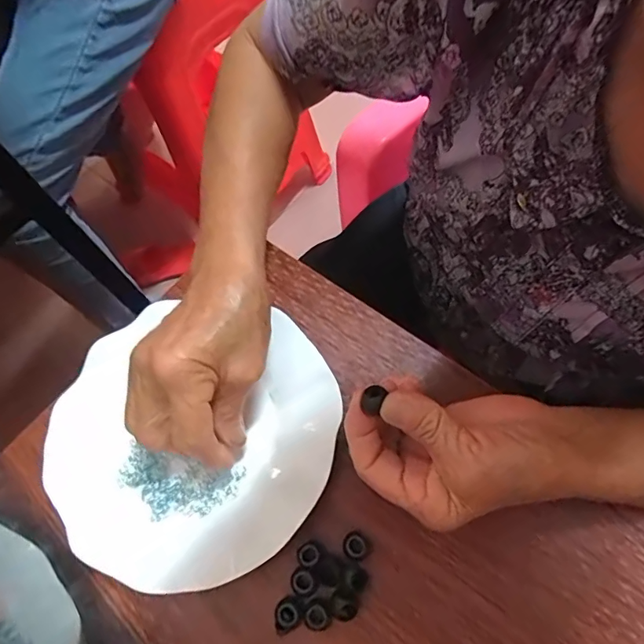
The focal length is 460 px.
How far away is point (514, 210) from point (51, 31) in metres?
0.556

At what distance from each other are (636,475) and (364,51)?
289 millimetres

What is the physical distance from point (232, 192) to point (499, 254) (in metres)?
0.177

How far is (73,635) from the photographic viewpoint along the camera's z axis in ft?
0.811

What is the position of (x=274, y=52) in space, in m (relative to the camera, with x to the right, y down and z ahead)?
(-0.032, -0.184, 0.314)

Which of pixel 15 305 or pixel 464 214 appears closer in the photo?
pixel 464 214

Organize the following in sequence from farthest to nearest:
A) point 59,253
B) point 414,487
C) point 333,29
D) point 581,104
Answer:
point 59,253
point 333,29
point 414,487
point 581,104

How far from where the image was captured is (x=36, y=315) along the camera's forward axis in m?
1.019

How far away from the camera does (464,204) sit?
0.978 ft

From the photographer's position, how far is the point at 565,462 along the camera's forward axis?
0.749 ft

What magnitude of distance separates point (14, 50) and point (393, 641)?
2.239 ft

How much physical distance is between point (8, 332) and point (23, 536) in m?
0.904

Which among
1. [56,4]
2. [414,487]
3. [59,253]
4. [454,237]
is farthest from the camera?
[59,253]

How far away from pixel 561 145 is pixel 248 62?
220 millimetres

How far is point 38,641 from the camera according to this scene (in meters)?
0.256

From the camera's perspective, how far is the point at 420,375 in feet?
1.055

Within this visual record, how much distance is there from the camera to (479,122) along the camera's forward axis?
0.881 feet

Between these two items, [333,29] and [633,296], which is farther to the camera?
[333,29]

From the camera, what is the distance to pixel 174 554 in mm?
270

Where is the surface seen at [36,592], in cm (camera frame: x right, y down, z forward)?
(-16.5, 15.7, 26.6)

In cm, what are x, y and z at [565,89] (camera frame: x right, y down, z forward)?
(10.9, -10.4, 20.5)

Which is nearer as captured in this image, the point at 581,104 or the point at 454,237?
the point at 581,104

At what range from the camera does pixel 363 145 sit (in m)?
0.471
